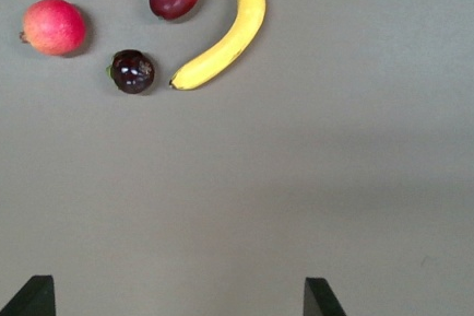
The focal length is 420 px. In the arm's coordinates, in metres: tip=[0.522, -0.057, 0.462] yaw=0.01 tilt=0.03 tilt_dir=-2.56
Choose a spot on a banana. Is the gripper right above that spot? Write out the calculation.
Banana: pixel (203, 68)
Where the gripper would land: (208, 147)
Gap right in the image ≈ -0.003 m
Gap up in the image ≈ 0.114 m
Image right, in the arm's axes = (cos(yaw), sin(yaw)) = (cos(0.01), sin(0.01)) = (1.000, 0.010)
Image up, in the arm's axes = (-sin(yaw), cos(yaw)) = (-0.010, 1.000)
Move = gap right × image right + gap up × image up = -0.003 × (1.000, 0.010) + 0.114 × (-0.010, 1.000) = (-0.004, 0.114) m
Goal = tip + move = (0.522, -0.057) + (-0.004, 0.114) = (0.518, 0.057) m
Length of the move = √((-0.004)² + 0.114²) = 0.114 m
Lined up (within 0.02 m)? 0.114 ≥ 0.02, so no
